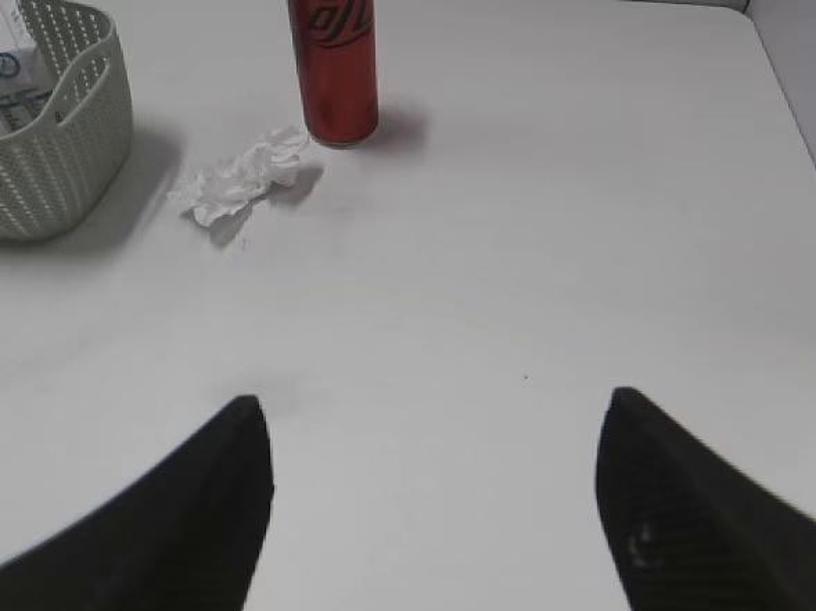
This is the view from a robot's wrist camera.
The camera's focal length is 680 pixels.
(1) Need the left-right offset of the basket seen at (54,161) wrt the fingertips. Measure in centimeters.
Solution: Measured left/right from the fingertips, the basket seen at (54,161) sits 20.8 cm left.
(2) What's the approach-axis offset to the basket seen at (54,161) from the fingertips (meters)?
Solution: The basket seen at (54,161) lies ahead of the gripper tips, along the gripper axis, by 0.286 m.
